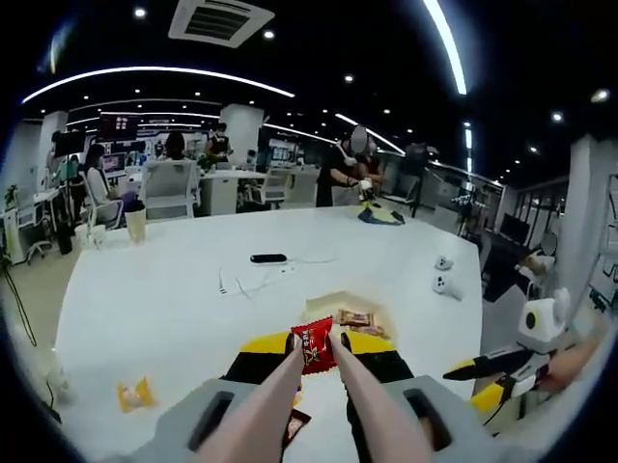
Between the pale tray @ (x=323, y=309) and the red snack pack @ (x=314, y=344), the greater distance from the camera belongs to the pale tray.
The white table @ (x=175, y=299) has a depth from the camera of 37.8 centimetres.
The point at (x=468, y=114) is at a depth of 253.3 centimetres.
